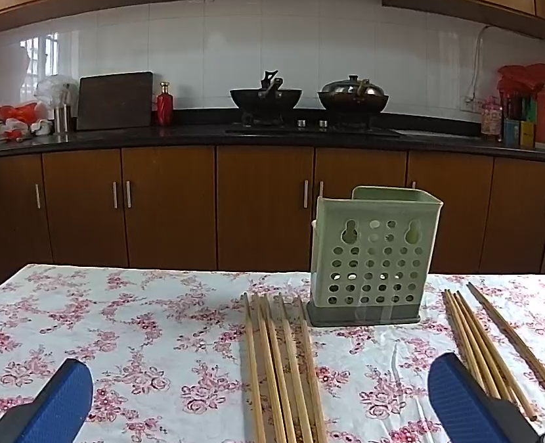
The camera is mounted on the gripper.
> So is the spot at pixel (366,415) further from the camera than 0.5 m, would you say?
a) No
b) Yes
a
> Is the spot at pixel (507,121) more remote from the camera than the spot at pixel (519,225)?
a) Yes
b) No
a
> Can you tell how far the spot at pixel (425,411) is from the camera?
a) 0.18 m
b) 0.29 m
b
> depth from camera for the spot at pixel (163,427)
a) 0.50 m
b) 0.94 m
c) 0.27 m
c
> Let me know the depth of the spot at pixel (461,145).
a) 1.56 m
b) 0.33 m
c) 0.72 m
a
